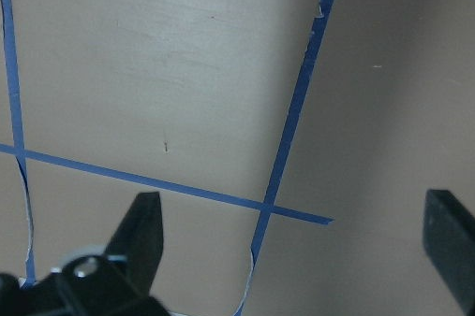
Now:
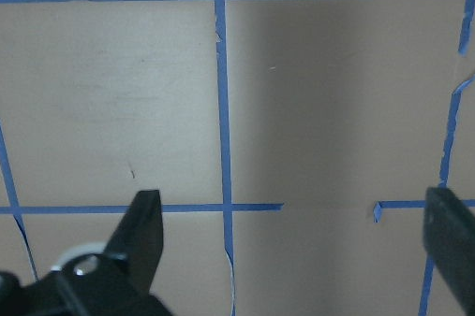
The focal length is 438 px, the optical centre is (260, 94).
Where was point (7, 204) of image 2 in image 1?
[11, 143]
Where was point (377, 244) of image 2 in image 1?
[425, 285]
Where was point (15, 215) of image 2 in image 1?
[18, 157]
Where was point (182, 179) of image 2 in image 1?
[223, 166]
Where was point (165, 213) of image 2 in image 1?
[193, 197]
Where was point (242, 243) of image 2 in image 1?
[272, 247]
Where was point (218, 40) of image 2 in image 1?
[319, 15]
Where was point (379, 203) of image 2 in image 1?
hidden
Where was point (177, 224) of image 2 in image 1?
[203, 212]
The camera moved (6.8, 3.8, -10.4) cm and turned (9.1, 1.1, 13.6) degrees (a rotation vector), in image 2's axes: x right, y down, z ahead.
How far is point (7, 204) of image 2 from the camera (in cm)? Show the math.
In image 1: (11, 143)
Lens distortion: small
With the camera's turn undone = (11, 143) rotated by (-9.1, -1.1, -13.6) degrees = (17, 278)
Parallax in y = 278 - 204 = 74 px
Pixels from centre = 278 - 94 = 184 px
Depth = (focal length × move down - pixels from centre × move ahead) / parallax = (438 × 3.8 - 184 × (-10.4)) / 74 = (1664.4 - (-1913.6)) / 74 = 3578 / 74 = 48.4 cm
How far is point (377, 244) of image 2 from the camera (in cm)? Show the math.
In image 1: (425, 285)
Lens distortion: small
With the camera's turn undone = (425, 285) rotated by (-9.1, -1.1, -13.6) degrees = (480, 324)
Parallax in x = 480 - 377 = 103 px
Pixels from centre = 480 - 260 = 220 px
Depth = (focal length × move right - pixels from centre × move ahead) / parallax = (438 × 6.8 - 220 × (-10.4)) / 103 = (2978.4 - (-2288)) / 103 = 5266.4 / 103 = 51.1 cm
